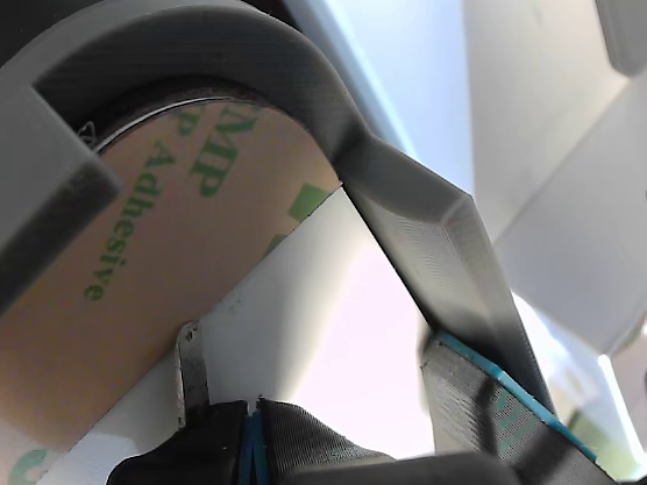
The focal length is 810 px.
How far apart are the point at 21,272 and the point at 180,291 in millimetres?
36

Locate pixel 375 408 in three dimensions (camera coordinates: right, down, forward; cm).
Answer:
(1.0, 3.2, 15.4)

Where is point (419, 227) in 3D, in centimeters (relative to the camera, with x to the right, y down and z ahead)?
(1.4, -0.2, 11.6)

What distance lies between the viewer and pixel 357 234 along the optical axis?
0.12 meters

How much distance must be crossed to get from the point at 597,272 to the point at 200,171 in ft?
0.83

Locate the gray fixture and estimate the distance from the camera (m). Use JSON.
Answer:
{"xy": [428, 242], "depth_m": 0.118}

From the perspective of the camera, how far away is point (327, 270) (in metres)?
0.12

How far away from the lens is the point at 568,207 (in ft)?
1.10

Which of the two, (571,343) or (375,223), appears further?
(571,343)

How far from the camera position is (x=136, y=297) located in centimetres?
10.3

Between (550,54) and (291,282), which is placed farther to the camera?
(550,54)

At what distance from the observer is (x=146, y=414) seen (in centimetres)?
11.7

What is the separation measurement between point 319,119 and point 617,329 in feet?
0.74

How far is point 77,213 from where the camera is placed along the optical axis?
7.4cm

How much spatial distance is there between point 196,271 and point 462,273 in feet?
0.14

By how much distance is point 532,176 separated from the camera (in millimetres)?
335

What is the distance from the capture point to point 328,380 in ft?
0.46

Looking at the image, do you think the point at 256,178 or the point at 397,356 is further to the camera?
the point at 397,356
